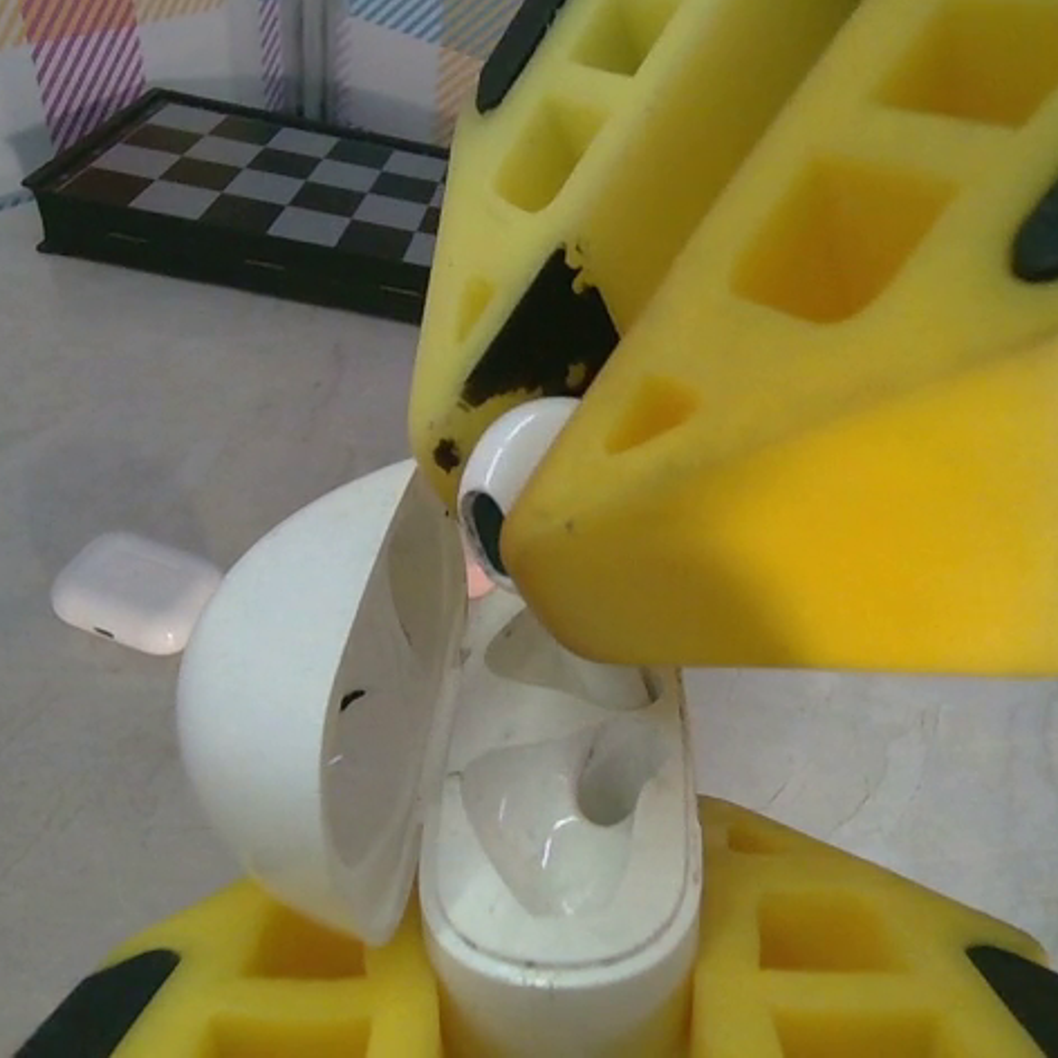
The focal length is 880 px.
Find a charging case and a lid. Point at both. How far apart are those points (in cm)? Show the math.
Charging case: pixel (386, 727), depth ≈ 6.2 cm
Lid: pixel (317, 671), depth ≈ 5.4 cm
Offset in the image plane ≈ 0.6 cm
Depth offset = 6.2 − 5.4 = 0.8 cm
Total distance = √(offset in the image plane² + depth offset²) = √(0.6² + 0.8²) = 1.0 cm
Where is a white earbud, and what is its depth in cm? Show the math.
Pixel: (521, 435)
Edges: (477, 559), (532, 403)
Size in pixels = √((532 − 477)² + (559 − 403)²) = 165 px
True size ≈ 1.2 cm
Distance from the camera = focal length × true size / size in pixels = 880 × 1.2 / 165 = 6.4 cm
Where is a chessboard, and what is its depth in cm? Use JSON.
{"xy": [198, 189], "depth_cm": 52.8}
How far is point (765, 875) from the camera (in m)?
0.071
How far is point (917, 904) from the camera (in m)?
0.067
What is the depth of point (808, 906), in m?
0.069
